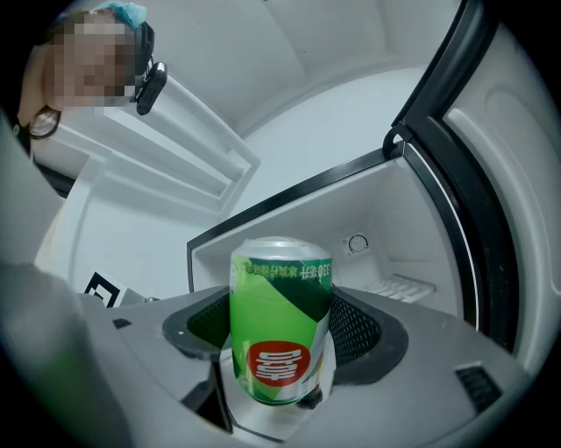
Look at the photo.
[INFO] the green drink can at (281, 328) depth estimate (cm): 6
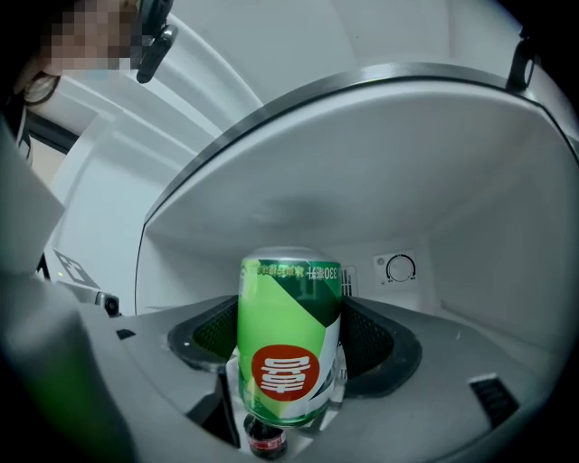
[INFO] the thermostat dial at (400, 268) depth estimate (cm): 17
